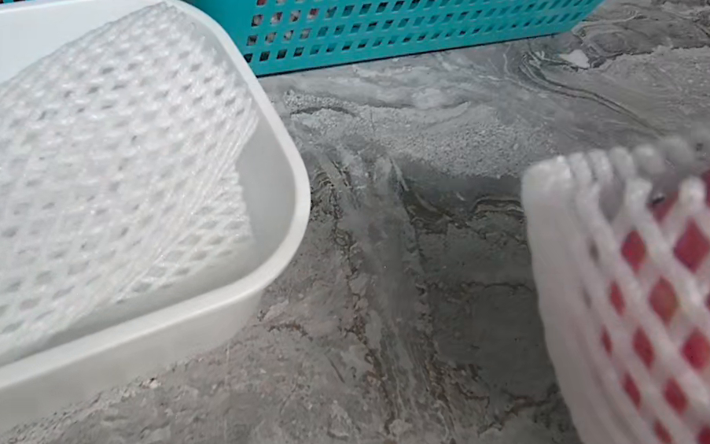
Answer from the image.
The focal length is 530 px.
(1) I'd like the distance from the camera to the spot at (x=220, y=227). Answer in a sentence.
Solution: The camera sees the spot at (x=220, y=227) at a depth of 20.0 cm.
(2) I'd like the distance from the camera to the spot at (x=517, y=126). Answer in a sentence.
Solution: The camera sees the spot at (x=517, y=126) at a depth of 35.3 cm.
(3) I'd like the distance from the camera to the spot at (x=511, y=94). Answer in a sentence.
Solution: The camera sees the spot at (x=511, y=94) at a depth of 37.2 cm.
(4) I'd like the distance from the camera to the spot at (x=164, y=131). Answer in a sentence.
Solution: The camera sees the spot at (x=164, y=131) at a depth of 18.6 cm.
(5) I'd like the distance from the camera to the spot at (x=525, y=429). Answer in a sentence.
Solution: The camera sees the spot at (x=525, y=429) at a depth of 23.8 cm.
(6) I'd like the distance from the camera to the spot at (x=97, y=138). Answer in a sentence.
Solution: The camera sees the spot at (x=97, y=138) at a depth of 17.6 cm.
